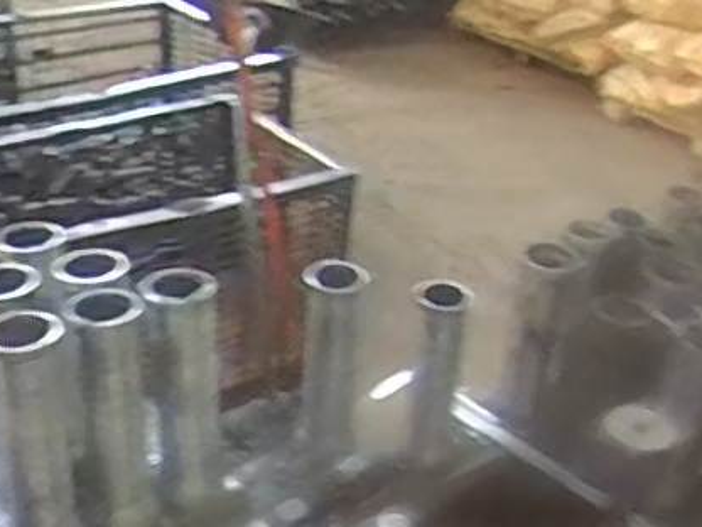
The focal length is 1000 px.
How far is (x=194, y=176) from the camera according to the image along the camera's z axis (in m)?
2.462

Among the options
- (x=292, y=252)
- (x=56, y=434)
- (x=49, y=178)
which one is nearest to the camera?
(x=56, y=434)

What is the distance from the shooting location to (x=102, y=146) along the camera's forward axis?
94.05 inches

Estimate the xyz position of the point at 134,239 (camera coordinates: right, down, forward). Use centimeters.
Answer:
(-41.2, -4.6, 191.2)

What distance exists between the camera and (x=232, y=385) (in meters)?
2.149

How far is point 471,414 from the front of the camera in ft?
3.378

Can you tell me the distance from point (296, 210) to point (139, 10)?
3.297ft

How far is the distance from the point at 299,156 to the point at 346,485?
1287mm

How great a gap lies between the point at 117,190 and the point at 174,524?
1778 millimetres

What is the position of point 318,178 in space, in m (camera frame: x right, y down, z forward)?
(-0.068, -0.176, 2.074)

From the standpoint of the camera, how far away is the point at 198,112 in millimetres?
2318

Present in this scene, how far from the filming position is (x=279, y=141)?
2.187 m

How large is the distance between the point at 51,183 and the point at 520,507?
5.942 feet

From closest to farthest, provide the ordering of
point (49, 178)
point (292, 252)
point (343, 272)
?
point (343, 272), point (292, 252), point (49, 178)

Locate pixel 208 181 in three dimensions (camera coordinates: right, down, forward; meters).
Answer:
(-0.350, -0.201, 2.469)

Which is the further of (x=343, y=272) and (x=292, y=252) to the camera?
(x=292, y=252)

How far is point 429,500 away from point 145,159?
1646 millimetres

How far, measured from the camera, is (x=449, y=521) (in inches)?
37.33

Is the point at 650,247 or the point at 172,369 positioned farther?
the point at 650,247

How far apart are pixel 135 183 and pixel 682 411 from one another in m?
1.735

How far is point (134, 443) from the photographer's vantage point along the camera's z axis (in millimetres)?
753

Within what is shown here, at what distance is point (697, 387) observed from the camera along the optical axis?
966mm

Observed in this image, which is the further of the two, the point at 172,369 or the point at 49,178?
the point at 49,178
